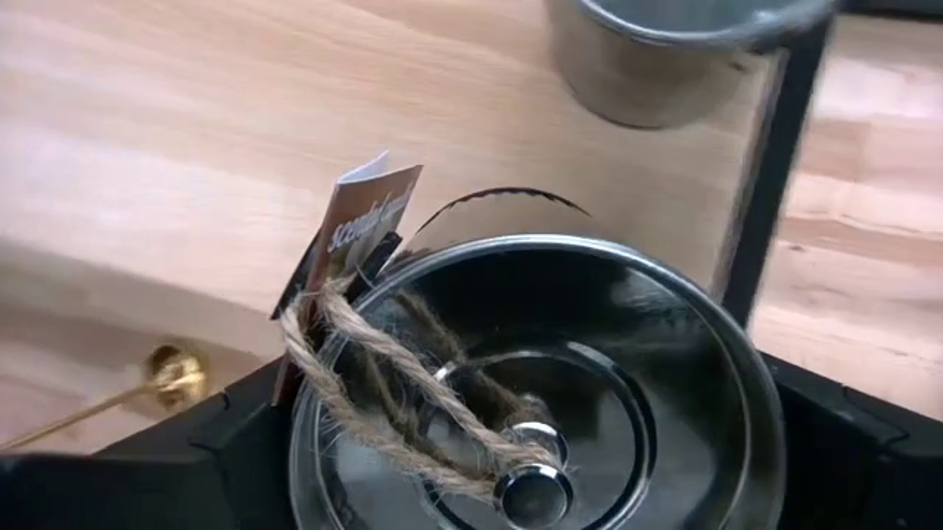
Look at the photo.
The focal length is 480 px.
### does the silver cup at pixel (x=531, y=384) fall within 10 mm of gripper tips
no

